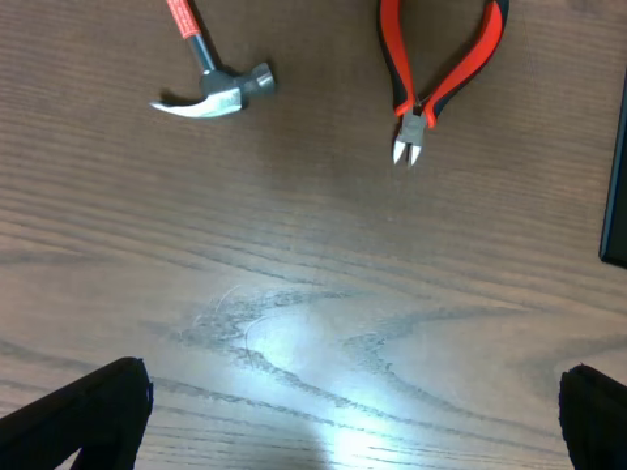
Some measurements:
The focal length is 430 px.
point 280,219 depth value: 25.0 cm
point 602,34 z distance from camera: 23.0 cm
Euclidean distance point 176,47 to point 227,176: 7.5 cm
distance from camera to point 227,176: 24.9 cm
